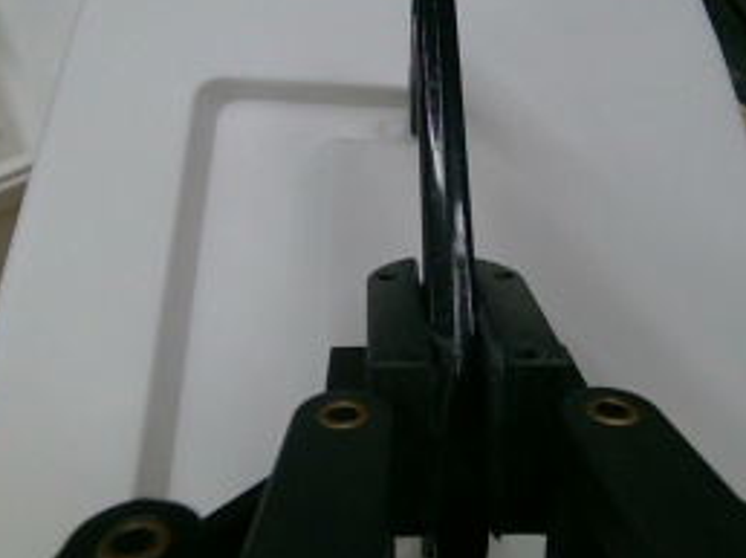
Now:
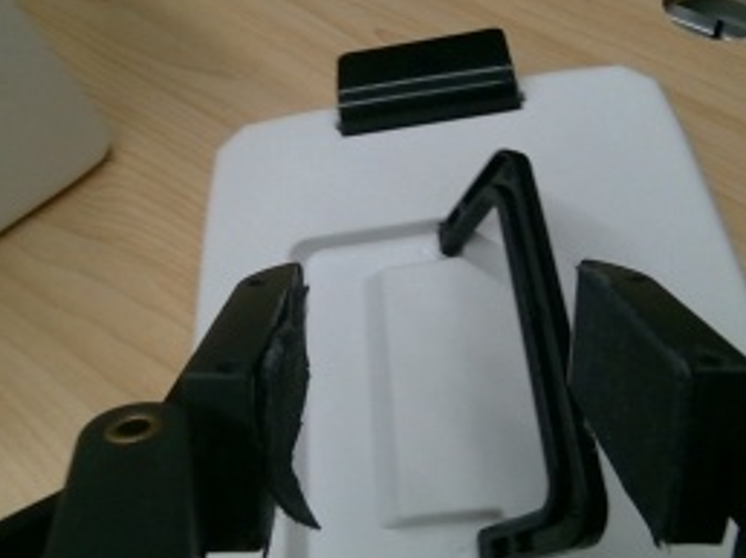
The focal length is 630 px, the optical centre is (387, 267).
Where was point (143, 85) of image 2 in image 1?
hidden
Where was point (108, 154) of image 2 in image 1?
hidden
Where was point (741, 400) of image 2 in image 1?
on the gripper
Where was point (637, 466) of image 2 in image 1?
on the gripper
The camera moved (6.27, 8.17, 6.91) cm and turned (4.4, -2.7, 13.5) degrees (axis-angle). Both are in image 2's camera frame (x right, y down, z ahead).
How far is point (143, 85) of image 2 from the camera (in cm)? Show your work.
Match in image 1: hidden, so can't triangulate
Depth ≈ 31.3 cm
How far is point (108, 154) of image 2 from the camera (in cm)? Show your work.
Match in image 1: hidden, so can't triangulate
Depth ≈ 29.2 cm
